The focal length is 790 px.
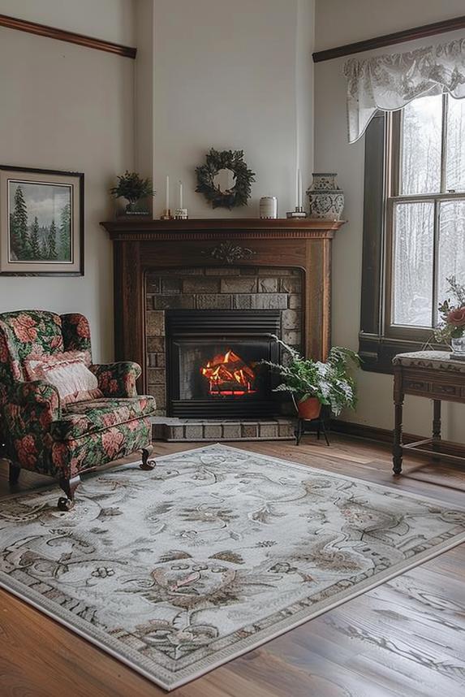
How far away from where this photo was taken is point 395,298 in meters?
5.69

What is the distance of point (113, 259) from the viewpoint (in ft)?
19.6

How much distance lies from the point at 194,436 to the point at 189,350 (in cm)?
70

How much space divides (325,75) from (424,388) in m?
2.65

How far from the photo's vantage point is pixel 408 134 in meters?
5.52

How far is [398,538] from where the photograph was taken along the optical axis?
374 cm

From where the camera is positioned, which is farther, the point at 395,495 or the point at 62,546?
the point at 395,495

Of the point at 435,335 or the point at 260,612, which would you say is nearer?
the point at 260,612

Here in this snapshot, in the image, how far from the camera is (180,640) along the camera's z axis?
9.09 ft

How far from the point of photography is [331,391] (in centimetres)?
561

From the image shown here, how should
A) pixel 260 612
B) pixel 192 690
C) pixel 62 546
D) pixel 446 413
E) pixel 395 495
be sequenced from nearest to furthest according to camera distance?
pixel 192 690
pixel 260 612
pixel 62 546
pixel 395 495
pixel 446 413

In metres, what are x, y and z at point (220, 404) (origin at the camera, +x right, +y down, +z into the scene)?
(-0.09, 0.42, 5.96)

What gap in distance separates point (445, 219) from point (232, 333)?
5.71 feet

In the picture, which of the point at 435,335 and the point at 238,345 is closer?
the point at 435,335

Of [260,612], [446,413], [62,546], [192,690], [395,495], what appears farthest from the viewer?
[446,413]

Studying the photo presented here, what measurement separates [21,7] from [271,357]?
300 cm

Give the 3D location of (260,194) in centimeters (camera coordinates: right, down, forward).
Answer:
(21, -115, 588)

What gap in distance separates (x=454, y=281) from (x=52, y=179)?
2848mm

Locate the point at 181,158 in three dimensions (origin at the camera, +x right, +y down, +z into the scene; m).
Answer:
(-0.38, -1.41, 5.86)

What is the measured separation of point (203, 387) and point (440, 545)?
9.03 ft

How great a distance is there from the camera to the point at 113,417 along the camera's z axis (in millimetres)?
4547

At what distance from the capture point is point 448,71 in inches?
200

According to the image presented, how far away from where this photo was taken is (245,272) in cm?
590
